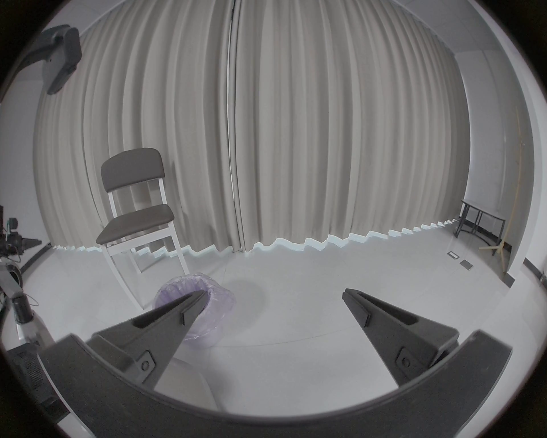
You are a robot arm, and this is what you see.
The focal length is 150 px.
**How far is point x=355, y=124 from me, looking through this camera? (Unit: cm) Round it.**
80

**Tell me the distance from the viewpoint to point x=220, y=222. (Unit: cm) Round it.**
101

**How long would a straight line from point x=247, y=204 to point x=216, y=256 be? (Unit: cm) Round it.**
46

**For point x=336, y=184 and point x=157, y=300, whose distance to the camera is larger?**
point x=336, y=184

